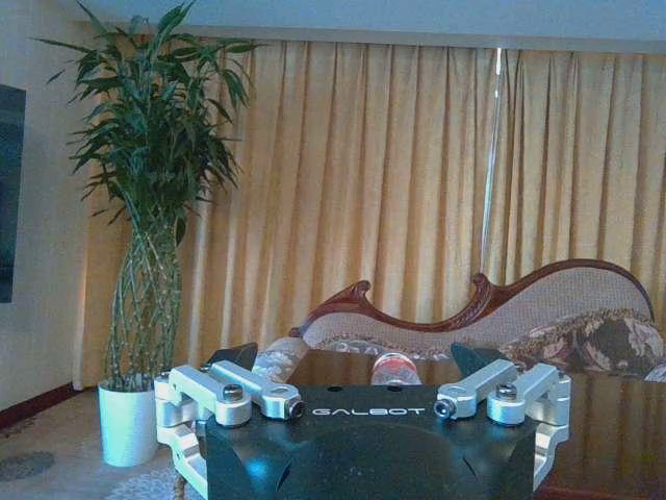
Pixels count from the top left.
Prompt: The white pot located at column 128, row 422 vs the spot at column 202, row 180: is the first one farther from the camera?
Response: no

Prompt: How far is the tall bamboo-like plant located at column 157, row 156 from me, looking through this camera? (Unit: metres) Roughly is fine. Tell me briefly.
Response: Somewhere near 1.8 m.

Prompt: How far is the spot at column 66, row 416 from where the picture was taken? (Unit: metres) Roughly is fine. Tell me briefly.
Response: Roughly 2.3 m from the viewpoint.

